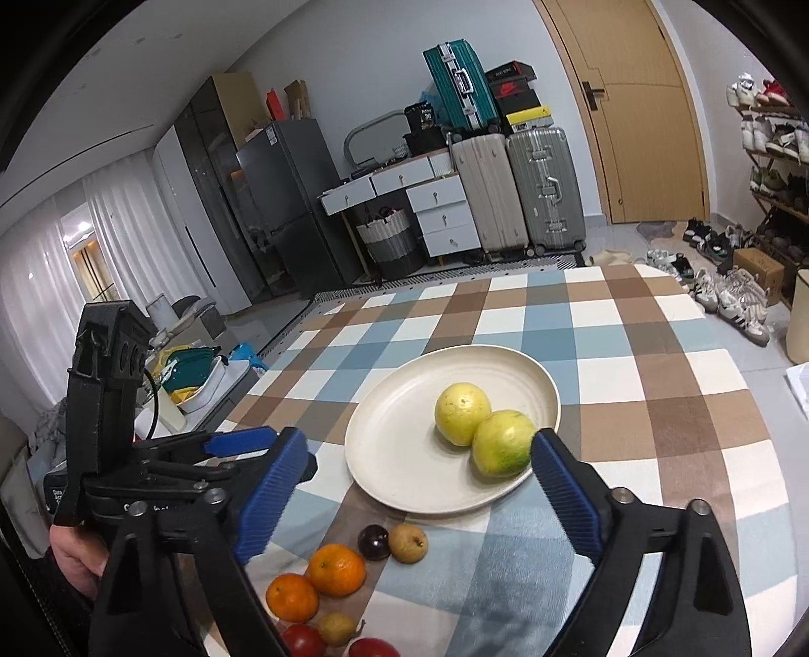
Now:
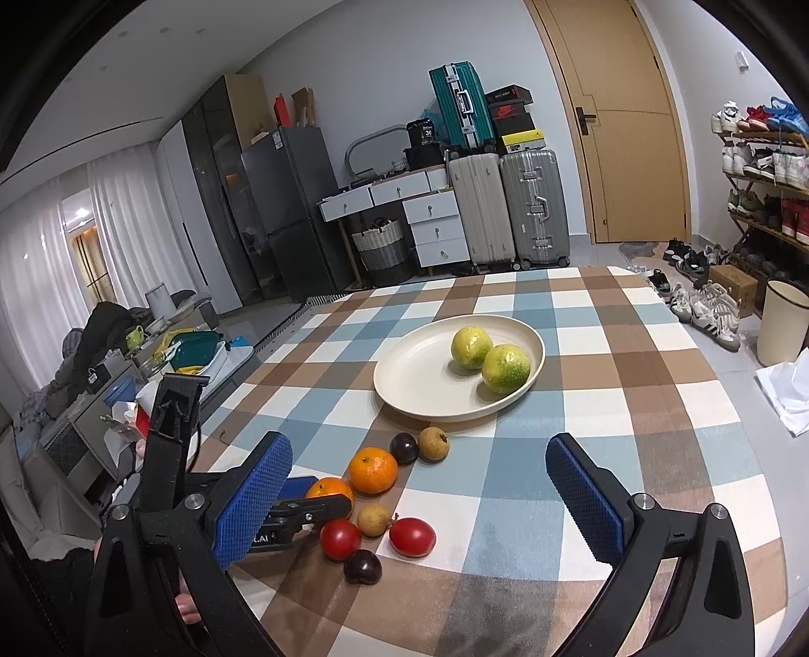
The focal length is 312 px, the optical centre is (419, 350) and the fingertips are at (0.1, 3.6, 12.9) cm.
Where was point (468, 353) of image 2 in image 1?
[455, 427]
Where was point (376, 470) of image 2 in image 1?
[337, 576]
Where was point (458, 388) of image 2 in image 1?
[444, 467]
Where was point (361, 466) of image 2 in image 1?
[320, 571]
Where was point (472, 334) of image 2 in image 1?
[462, 397]
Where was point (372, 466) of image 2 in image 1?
[333, 571]
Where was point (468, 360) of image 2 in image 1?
[456, 436]
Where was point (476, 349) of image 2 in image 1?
[466, 421]
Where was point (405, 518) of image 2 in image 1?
[366, 638]
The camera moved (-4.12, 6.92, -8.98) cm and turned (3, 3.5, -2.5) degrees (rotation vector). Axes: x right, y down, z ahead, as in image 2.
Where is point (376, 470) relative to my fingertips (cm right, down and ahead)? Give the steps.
Match in image 1: (337, 576)
Lens distortion: too large to triangulate
Depth ~ 25.7 cm
Right of the camera ~ -3.8 cm
Down from the camera ~ 10.6 cm
Offset = (right, down, depth) - fingertips = (-3.8, 10.6, 25.7) - (0.1, 3.6, 12.9) = (-3.9, 7.0, 12.8) cm
Is that point where the fingertips would close? no
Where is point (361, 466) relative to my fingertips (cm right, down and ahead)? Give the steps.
Match in image 1: (320, 571)
Lens distortion: too large to triangulate
Depth ~ 25.9 cm
Right of the camera ~ -5.1 cm
Down from the camera ~ 10.3 cm
Offset = (right, down, depth) - fingertips = (-5.1, 10.3, 25.9) - (0.1, 3.6, 12.9) = (-5.2, 6.7, 13.0) cm
Is that point where the fingertips would close? no
